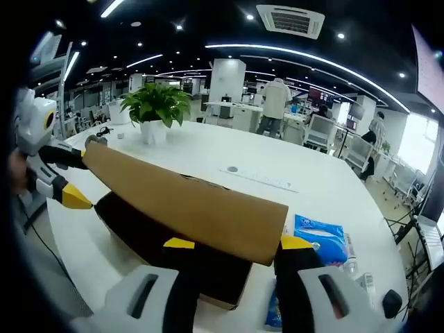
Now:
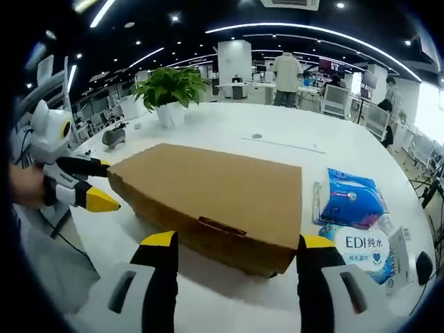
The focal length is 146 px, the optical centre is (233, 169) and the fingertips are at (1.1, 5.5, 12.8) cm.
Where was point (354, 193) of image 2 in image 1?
[317, 243]
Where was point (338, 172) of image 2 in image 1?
[306, 219]
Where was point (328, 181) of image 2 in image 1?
[293, 229]
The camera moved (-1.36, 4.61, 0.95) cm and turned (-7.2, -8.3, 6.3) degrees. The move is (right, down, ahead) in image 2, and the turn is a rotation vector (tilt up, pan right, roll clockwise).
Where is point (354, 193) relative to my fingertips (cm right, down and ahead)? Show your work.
Match in image 1: (317, 243)
Lens distortion: too large to triangulate
Depth by eye ≈ 19.1 cm
Right of the camera ≈ 21.3 cm
Down from the camera ≈ 4.2 cm
Offset = (right, down, depth) - fingertips = (21.3, 4.2, 19.1) - (1.1, 5.5, 12.8) = (20.2, -1.3, 6.3) cm
Would the fingertips close on that exact spot? no
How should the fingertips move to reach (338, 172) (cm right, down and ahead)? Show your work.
Match in image 1: (306, 219)
Lens distortion: too large to triangulate
Depth by eye ≈ 24.2 cm
Right of the camera ≈ 21.4 cm
Down from the camera ≈ 0.6 cm
Offset = (right, down, depth) - fingertips = (21.4, 0.6, 24.2) - (1.1, 5.5, 12.8) = (20.3, -4.9, 11.4) cm
Would the fingertips close on that exact spot? no
